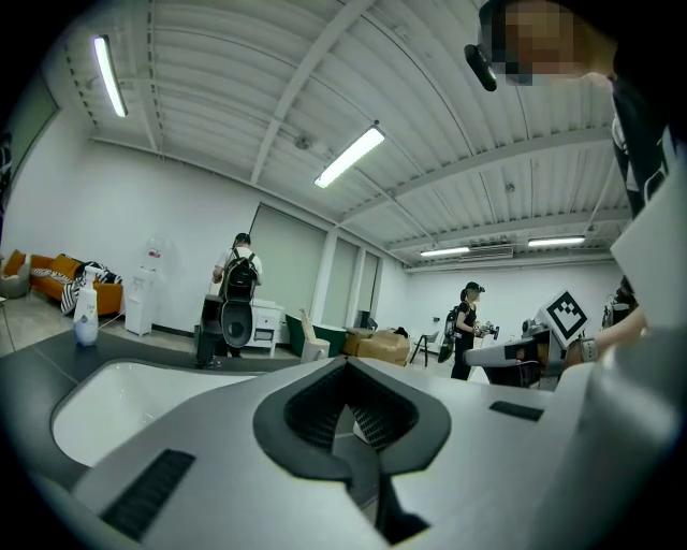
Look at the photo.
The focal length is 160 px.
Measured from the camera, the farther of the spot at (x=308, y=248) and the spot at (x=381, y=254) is the spot at (x=381, y=254).
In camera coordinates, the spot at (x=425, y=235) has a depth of three hundred sixty-one centimetres.
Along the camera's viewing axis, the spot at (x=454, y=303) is three hundred ninety-three centimetres out.
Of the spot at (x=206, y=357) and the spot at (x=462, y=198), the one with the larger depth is the spot at (x=462, y=198).
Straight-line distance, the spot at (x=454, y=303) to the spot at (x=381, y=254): two hundred forty-nine centimetres.
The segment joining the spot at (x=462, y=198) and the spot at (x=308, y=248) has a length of three hundred seven centimetres.
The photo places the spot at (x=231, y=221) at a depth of two hundred forty-three centimetres.
